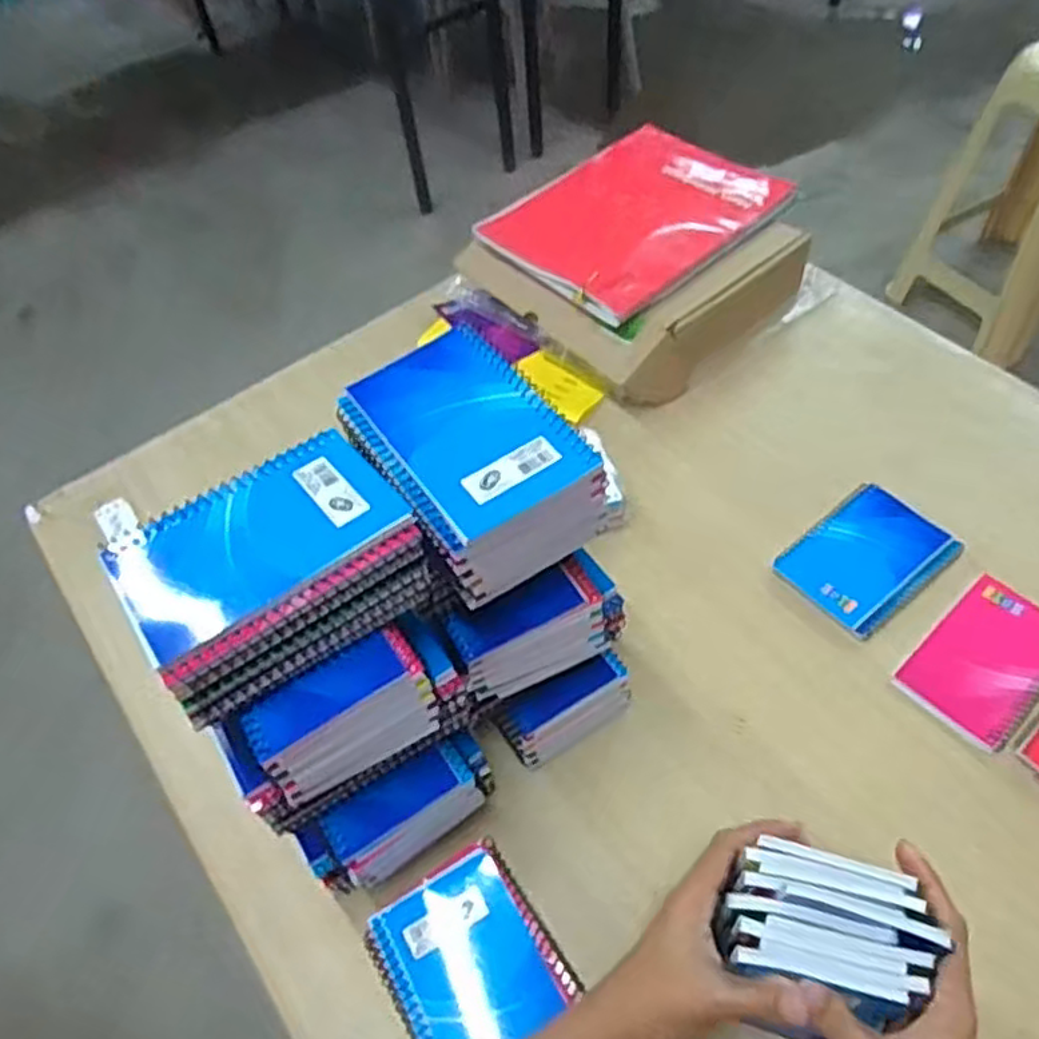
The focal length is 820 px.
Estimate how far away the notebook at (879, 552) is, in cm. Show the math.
Edge pixels: (813, 604), (916, 510)
Physical span ≈ 11.4 cm
Span in pixels = √((916 - 813)² + (604 - 510)²) = 139 px
Depth = focal length · physical span / span in pixels = 820 · 11.4 / 139 = 67.3 cm
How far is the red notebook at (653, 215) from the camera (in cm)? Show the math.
Edge pixels: (474, 235), (793, 185)
Physical span ≈ 34.3 cm
Span in pixels = √((793 - 474)² + (235 - 185)²) = 323 px
Depth = focal length · physical span / span in pixels = 820 · 34.3 / 323 = 87.1 cm
